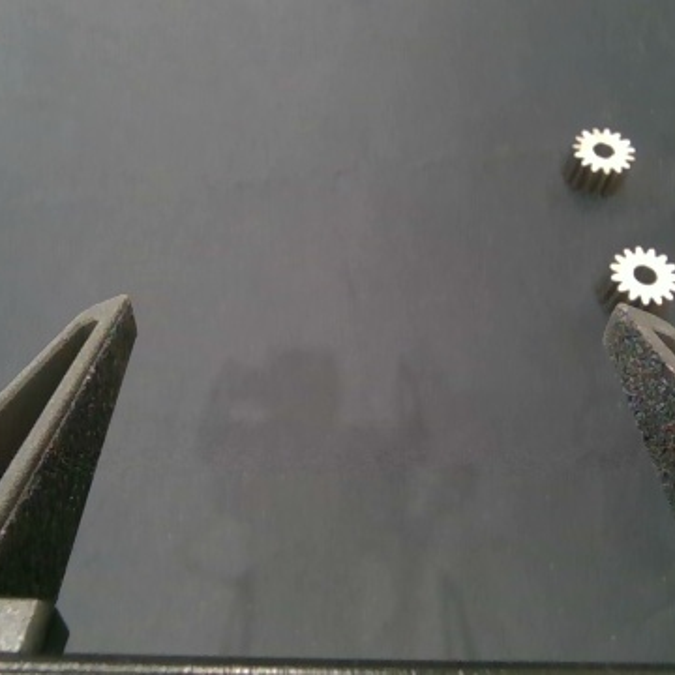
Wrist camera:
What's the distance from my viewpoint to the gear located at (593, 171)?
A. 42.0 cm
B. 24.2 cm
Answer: A
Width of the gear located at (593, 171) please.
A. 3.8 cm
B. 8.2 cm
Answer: A
